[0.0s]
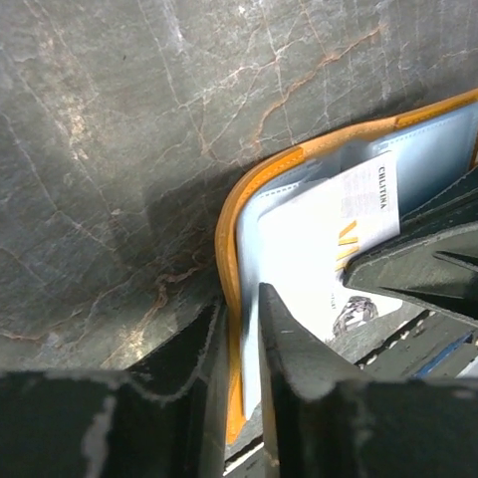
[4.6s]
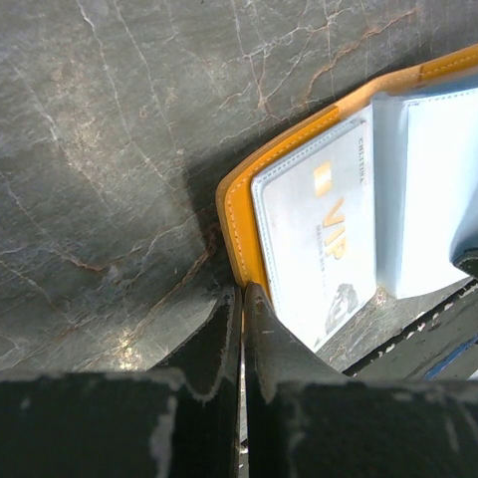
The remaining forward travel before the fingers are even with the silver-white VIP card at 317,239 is 2 cm.
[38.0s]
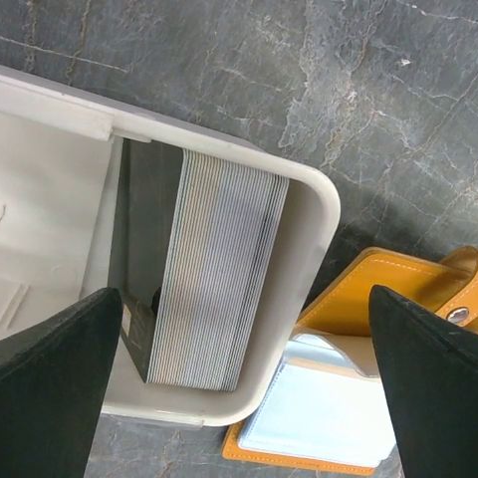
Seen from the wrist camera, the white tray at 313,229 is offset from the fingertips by 2 cm to the right.
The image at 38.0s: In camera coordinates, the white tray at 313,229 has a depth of 13 cm.
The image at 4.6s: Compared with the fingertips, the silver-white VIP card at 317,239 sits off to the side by 3 cm to the right.
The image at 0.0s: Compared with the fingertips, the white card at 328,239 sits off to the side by 3 cm to the right.
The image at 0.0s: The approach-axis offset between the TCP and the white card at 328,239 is 2 cm.
